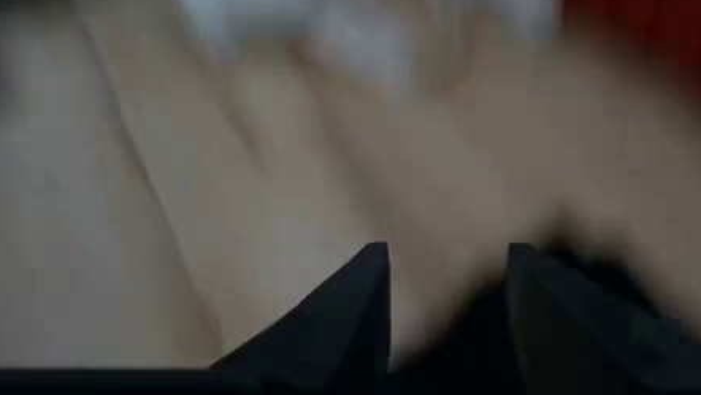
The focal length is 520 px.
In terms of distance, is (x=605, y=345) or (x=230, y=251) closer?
(x=605, y=345)

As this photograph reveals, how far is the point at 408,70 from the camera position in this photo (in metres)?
0.383

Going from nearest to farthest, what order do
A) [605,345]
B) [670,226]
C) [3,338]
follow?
[605,345], [670,226], [3,338]

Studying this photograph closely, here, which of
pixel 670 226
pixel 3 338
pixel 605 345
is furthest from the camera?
pixel 3 338

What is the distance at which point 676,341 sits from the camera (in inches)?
2.42

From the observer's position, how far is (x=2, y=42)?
50.5 centimetres

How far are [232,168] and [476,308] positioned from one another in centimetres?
19.6

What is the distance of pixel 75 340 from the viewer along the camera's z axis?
0.336 metres

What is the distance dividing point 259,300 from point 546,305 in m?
0.258

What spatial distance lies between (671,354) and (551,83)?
0.325 m

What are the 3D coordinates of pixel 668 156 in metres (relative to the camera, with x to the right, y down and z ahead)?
(0.201, -0.026, 0.304)

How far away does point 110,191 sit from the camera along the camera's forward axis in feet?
1.273

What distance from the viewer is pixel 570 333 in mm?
73

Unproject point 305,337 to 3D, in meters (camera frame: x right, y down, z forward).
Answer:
(-0.006, 0.018, 0.067)

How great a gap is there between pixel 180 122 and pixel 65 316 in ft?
0.507

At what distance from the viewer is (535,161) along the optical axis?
0.324m

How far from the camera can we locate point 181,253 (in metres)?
0.349

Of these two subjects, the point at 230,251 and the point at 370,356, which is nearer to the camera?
the point at 370,356

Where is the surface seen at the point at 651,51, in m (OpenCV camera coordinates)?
(0.198, -0.096, 0.316)

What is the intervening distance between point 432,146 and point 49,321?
0.271 m

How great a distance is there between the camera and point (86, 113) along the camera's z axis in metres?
0.433

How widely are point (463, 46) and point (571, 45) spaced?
3.14 inches

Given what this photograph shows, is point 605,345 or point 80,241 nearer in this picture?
point 605,345
